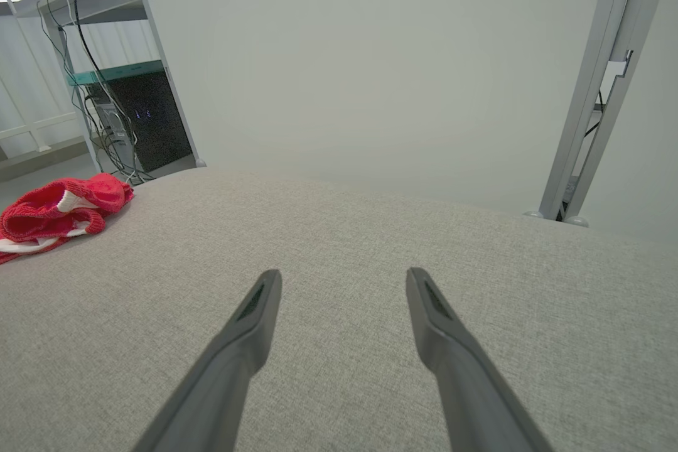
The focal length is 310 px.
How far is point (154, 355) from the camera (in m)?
0.202
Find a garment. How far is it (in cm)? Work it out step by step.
Position in the image: (48, 217)
Endpoints: (35, 189), (55, 247)
Apparent size = sqrt((55 - 35)^2 + (247 - 189)^2) = 61 px
Real size ≈ 6.6 cm
Distance from the camera = focal length * real size / apparent size = 310 * 6.6 / 61 = 33.5 cm
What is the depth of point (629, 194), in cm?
49.1
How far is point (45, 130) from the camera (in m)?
1.765
